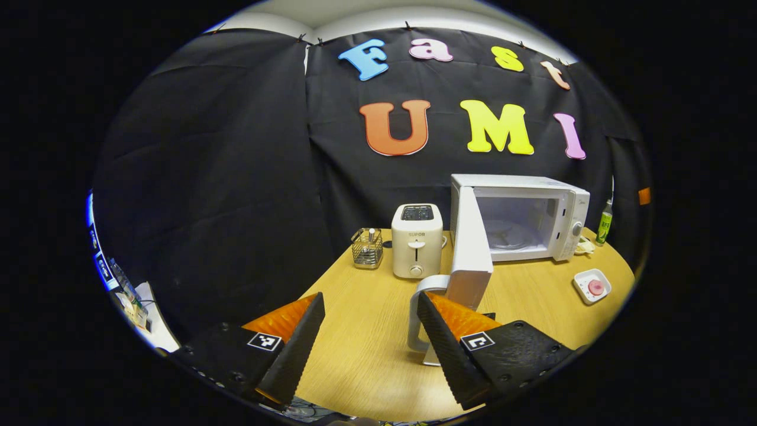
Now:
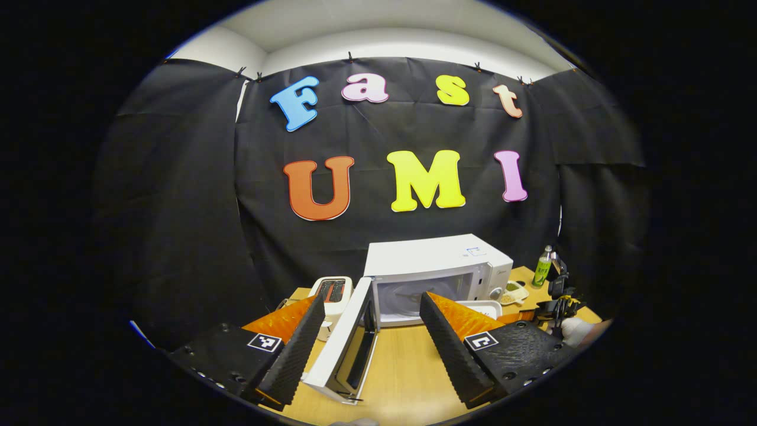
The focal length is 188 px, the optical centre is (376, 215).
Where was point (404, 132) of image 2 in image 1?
[472, 85]
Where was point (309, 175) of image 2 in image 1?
[386, 115]
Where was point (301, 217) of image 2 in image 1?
[378, 152]
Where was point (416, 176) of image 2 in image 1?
[488, 122]
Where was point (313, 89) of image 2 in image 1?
[380, 48]
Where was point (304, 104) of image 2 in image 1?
[374, 59]
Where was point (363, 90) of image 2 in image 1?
[428, 51]
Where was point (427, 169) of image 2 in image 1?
[497, 117]
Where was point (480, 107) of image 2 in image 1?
[534, 75]
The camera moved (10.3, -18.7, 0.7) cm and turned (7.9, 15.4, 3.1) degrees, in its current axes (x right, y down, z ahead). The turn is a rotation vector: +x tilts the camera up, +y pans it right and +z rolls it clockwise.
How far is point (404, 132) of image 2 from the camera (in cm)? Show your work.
Match in image 1: (472, 85)
Lens distortion: too large to triangulate
Depth ≈ 74.1 cm
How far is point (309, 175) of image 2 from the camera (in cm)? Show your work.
Match in image 1: (386, 115)
Lens distortion: too large to triangulate
Depth ≈ 72.6 cm
